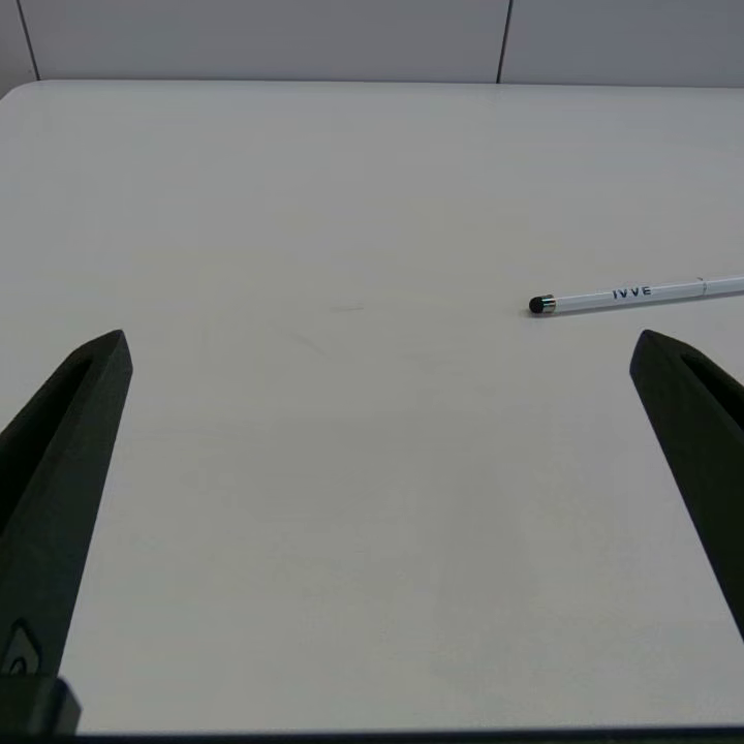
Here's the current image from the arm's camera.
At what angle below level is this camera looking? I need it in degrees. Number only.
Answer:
40
